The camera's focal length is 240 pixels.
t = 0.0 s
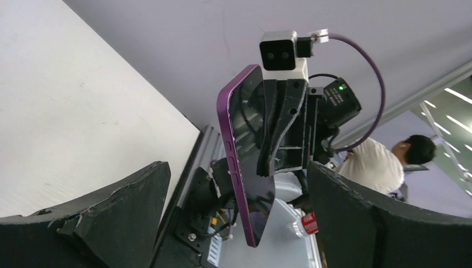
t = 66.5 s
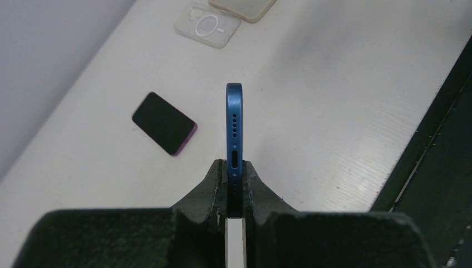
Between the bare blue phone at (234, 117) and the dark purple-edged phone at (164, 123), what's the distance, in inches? 14 in
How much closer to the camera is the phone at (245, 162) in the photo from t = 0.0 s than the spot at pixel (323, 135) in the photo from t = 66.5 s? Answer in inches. 6 in
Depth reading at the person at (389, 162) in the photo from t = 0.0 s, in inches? 56 in
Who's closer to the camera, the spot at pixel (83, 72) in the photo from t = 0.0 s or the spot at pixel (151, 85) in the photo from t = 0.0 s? the spot at pixel (83, 72) in the photo from t = 0.0 s
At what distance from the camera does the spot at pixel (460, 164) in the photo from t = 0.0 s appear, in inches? 116 in
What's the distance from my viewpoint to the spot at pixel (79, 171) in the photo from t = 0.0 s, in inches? 14 in
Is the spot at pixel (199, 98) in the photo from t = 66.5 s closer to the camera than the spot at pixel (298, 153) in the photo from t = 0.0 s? nope
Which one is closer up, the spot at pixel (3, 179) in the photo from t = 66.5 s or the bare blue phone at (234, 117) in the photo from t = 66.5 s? the bare blue phone at (234, 117) in the photo from t = 66.5 s
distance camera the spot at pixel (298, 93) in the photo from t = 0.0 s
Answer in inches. 10 in
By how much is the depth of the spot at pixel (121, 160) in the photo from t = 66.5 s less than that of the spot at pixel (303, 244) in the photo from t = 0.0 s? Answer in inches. 14 in
